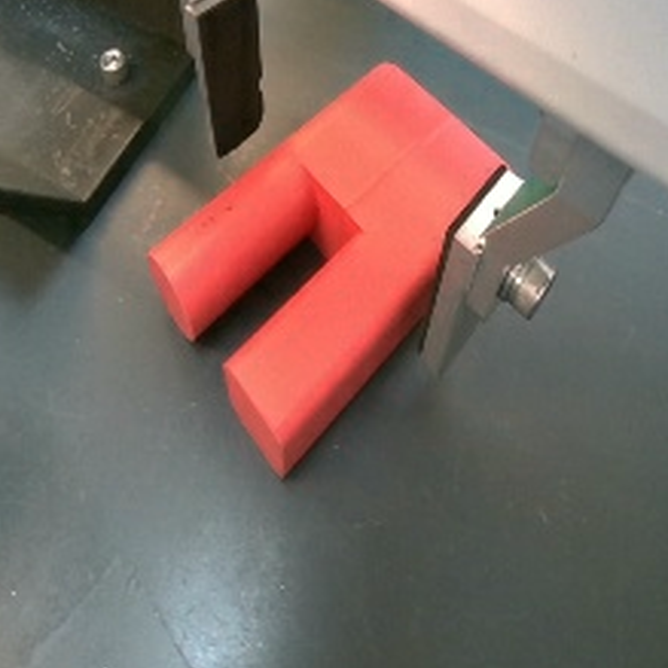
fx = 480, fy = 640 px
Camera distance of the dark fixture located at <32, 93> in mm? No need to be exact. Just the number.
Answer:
174
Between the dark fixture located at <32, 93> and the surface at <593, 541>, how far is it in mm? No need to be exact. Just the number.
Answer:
222
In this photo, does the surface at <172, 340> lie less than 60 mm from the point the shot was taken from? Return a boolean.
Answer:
False
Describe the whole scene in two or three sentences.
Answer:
A red block with two parallel prongs sits on a smooth, dark grey surface. A metal gripper finger with a bolt is against or close to its right side, and another dark finger hangs down near the top left. A black part with a shiny screw is in the upper left corner, and a pale grey panel covers the upper right.
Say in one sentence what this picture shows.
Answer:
A red two-pronged block lies on a dark grey surface between the fingers of a gripper.
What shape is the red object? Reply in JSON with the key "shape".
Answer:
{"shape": "U-shaped"}
